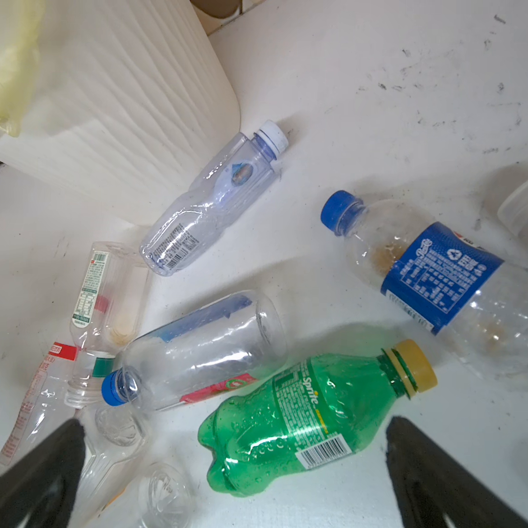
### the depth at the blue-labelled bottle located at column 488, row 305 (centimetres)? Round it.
~16cm

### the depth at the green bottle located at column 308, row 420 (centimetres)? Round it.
~19cm

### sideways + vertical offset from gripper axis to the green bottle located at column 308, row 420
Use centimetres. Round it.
right by 5cm, down by 8cm

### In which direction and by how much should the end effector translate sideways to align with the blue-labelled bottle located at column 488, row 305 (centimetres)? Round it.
right by 14cm

